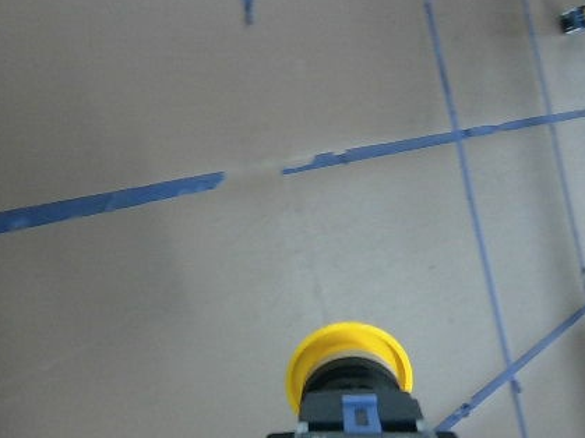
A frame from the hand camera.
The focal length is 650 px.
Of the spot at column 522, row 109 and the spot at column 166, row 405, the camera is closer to the spot at column 166, row 405.
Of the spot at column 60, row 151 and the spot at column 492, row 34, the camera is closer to the spot at column 60, row 151.
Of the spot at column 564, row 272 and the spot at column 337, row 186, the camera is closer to the spot at column 337, row 186.
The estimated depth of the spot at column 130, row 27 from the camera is 37.5 cm.
